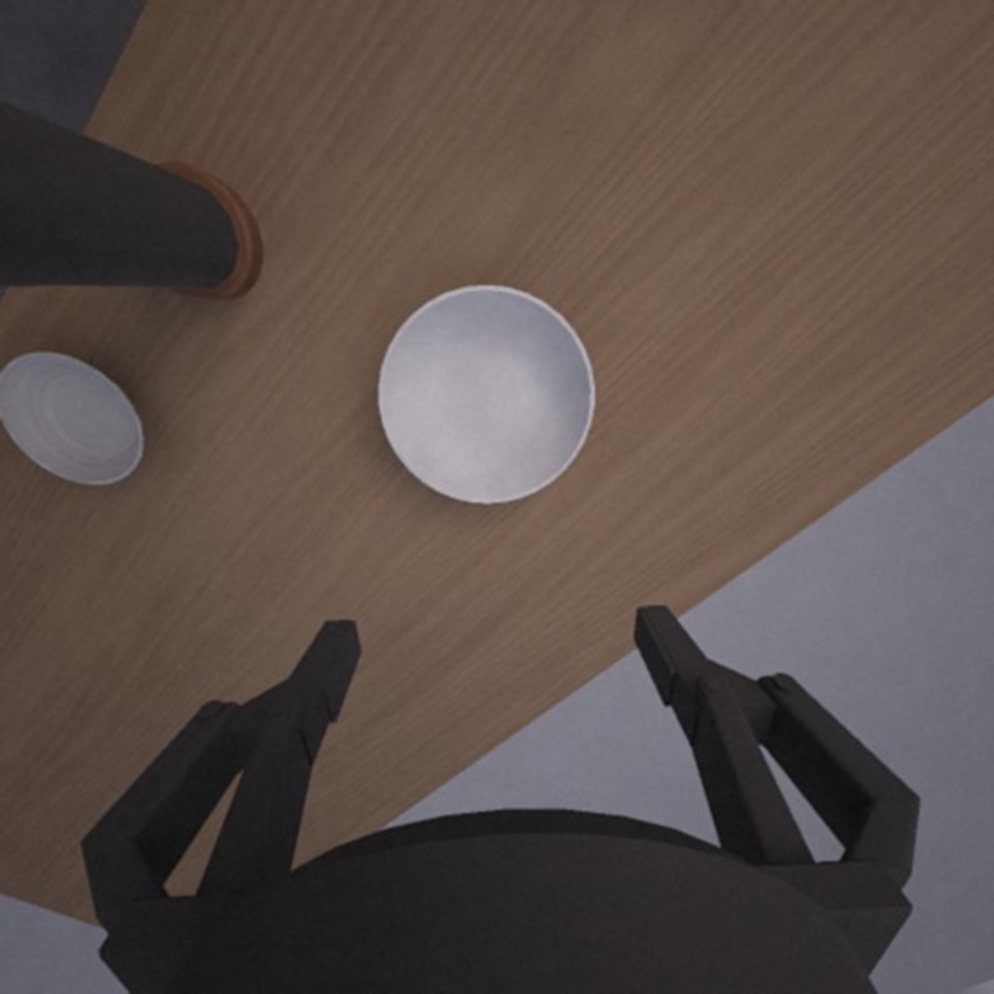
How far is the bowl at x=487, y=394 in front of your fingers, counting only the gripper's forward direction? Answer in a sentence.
Counting only the direction the gripper points, the bowl at x=487, y=394 is ahead of the jaw tips by 28.8 cm.
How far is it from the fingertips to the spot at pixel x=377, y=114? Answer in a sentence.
The gap between the jaw tips and the spot at pixel x=377, y=114 is about 37.0 cm.
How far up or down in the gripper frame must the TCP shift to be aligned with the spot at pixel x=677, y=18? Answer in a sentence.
In the wrist view, the vertical jog that puts the tool tip in line with the spot at pixel x=677, y=18 is 26.7 cm up.
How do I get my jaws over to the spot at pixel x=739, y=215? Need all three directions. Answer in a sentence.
Reaching the spot at pixel x=739, y=215 means the fingers travel 19.9 cm right, 15.5 cm up and 29.0 cm forward.
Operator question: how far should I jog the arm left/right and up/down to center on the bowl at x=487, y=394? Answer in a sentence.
Lining the jaws up with the bowl at x=487, y=394 requires a translation of 0.1 cm left and 1.7 cm up.
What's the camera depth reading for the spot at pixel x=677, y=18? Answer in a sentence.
From the viewpoint of this photo, the spot at pixel x=677, y=18 is 28.6 cm away.
